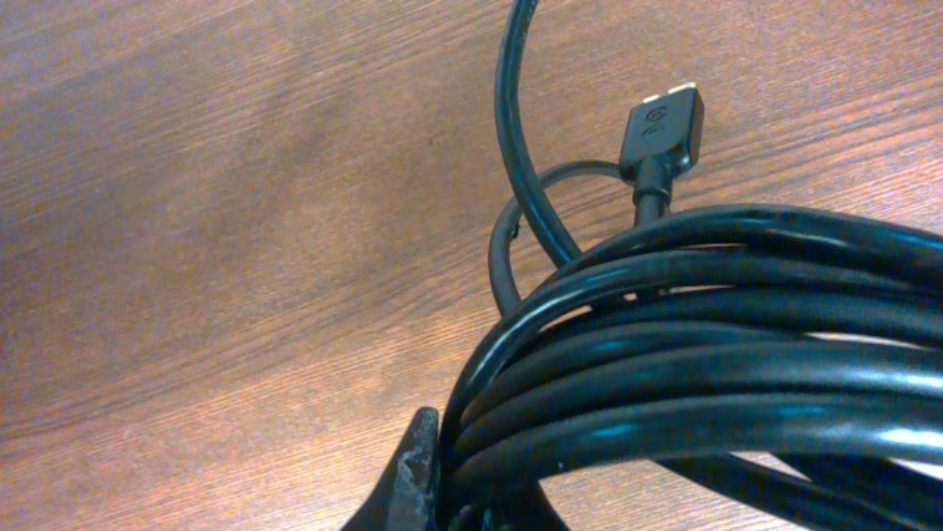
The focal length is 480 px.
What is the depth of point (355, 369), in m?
0.300
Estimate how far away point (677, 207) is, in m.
0.287
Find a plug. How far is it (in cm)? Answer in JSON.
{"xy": [666, 118], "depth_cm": 9.7}
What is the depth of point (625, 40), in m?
0.312
